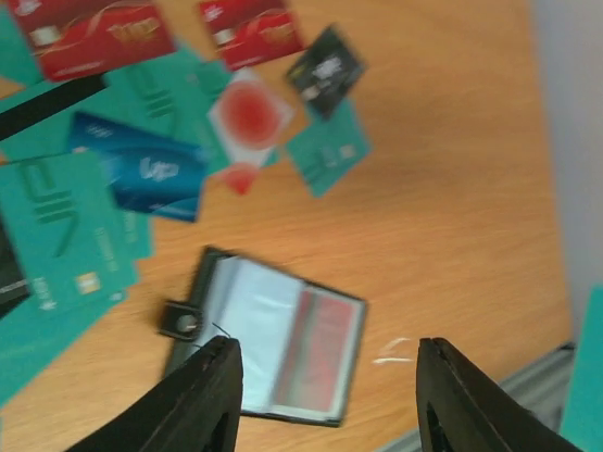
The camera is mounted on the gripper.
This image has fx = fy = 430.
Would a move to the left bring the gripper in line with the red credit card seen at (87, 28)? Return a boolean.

true

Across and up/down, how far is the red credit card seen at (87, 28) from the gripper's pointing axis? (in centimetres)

The alignment correction needed for the red credit card seen at (87, 28) in the gripper's own frame is 15.1 centimetres to the left and 5.9 centimetres up.

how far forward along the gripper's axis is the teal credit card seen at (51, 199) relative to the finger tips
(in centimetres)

Something like 14.2 centimetres.

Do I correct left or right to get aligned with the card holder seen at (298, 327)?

Hmm, left.

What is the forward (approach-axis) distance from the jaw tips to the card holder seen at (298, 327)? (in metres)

Looks like 0.180 metres.

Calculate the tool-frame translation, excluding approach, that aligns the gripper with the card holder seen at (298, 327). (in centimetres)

In the gripper's frame, pointing the fingers straight at the card holder seen at (298, 327) calls for a shift of 2.5 centimetres to the left and 14.9 centimetres down.

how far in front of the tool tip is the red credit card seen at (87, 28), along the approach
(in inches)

I'd say 8.2 inches.

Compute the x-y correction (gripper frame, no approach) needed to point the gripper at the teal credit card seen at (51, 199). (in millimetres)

Go 158 millimetres to the left and 26 millimetres down.

